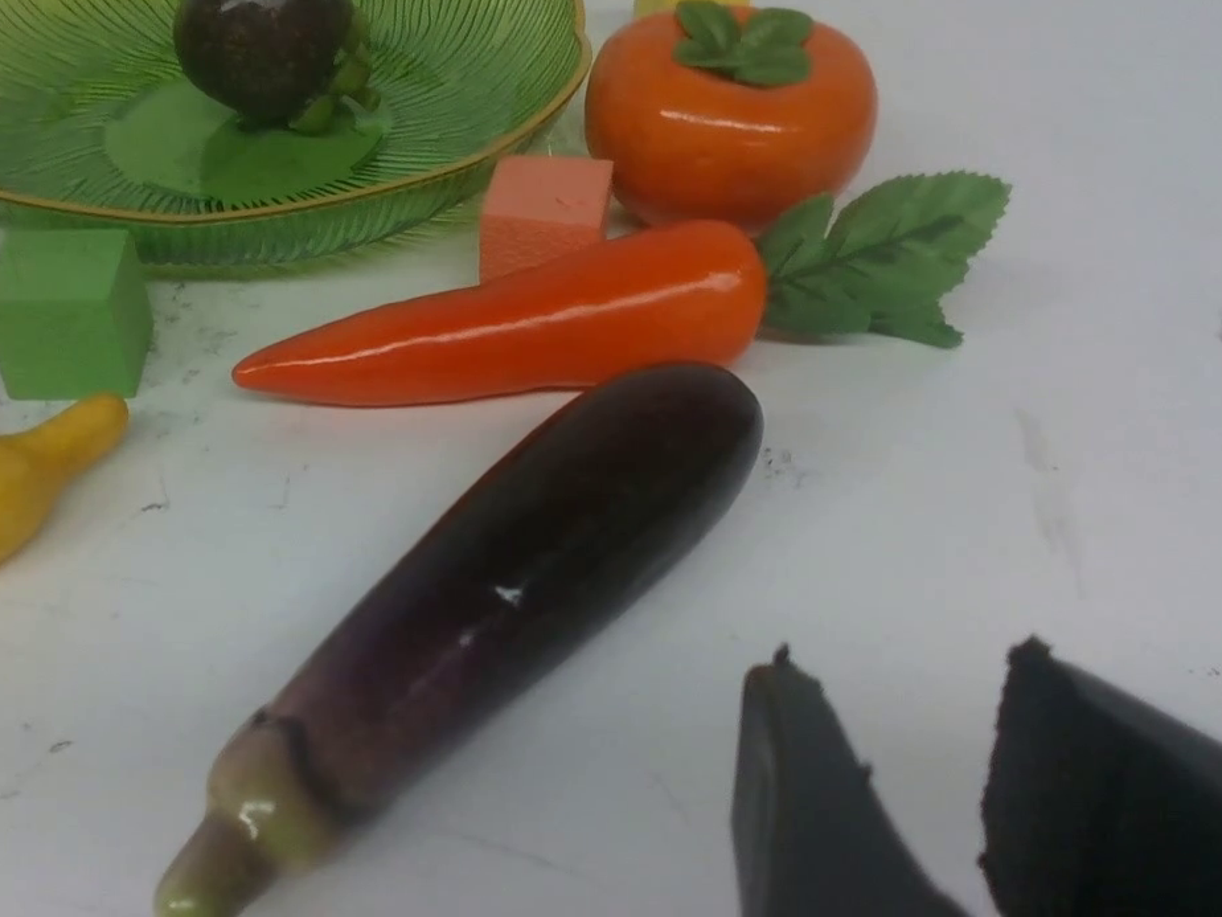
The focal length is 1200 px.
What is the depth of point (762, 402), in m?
0.332
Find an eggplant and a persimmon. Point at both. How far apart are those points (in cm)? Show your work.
Eggplant: at (607, 495), depth ~ 25.2 cm
Persimmon: at (730, 87), depth ~ 34.7 cm
Difference in the image plane ~ 12.5 cm
Depth difference = 34.7 - 25.2 = 9.5 cm
Straight-line distance = sqrt(difference in the image plane**2 + depth difference**2) = sqrt(12.5**2 + 9.5**2) = 15.7 cm
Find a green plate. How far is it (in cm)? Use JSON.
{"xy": [25, 91], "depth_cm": 44.2}
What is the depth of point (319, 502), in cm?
30.7
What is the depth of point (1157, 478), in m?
0.307
